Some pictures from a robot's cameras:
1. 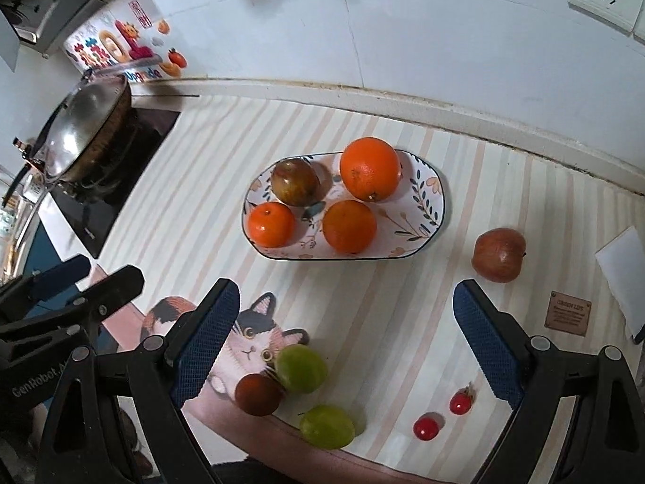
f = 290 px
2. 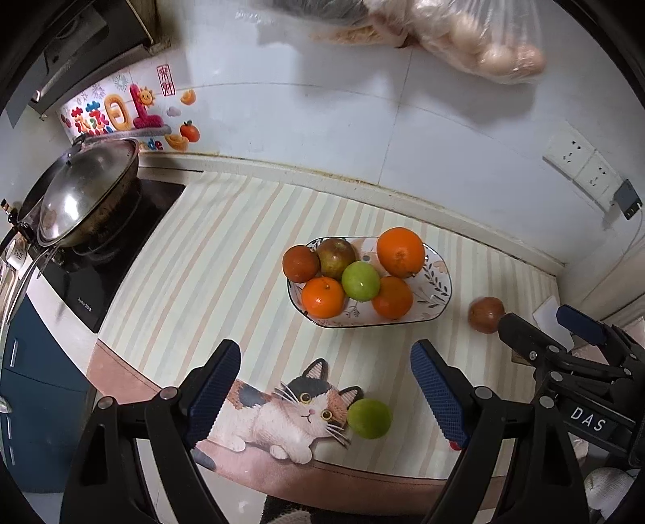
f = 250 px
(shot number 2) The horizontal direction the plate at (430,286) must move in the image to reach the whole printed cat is left.
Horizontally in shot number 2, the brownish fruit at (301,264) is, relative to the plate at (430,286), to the left.
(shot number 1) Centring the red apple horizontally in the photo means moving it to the left.
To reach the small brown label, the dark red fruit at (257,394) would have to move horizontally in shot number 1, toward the right.
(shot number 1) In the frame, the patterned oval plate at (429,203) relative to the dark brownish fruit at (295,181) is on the right.
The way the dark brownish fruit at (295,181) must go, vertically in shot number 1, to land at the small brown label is down.
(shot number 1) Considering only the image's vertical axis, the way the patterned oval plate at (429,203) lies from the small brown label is up.
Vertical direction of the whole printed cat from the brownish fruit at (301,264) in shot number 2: down
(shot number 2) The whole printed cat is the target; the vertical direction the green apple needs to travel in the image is down.
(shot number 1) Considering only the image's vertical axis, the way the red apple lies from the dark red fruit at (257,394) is up.
